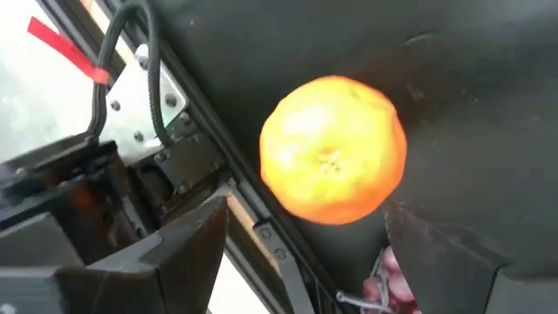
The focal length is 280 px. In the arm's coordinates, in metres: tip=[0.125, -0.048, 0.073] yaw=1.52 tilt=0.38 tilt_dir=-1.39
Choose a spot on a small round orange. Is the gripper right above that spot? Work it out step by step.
Small round orange: pixel (334, 142)
Spot straight below the gripper: (311, 201)
Error right in the image ≈ 0.007 m
Error up in the image ≈ 0.024 m
Image right, in the arm's axes = (cos(yaw), sin(yaw)) = (cos(1.52), sin(1.52)) = (0.051, 0.999)
Image up, in the arm's axes = (-sin(yaw), cos(yaw)) = (-0.999, 0.051)
Move = error right · image right + error up · image up = 0.007 · (0.051, 0.999) + 0.024 · (-0.999, 0.051) = (-0.024, 0.008) m
Target = tip + move = (0.125, -0.048) + (-0.024, 0.008) = (0.101, -0.040) m
Distance to move = √((-0.024)² + 0.008²) = 0.025 m
Lined up (within 0.02 m)? 0.025 ≥ 0.02, so no
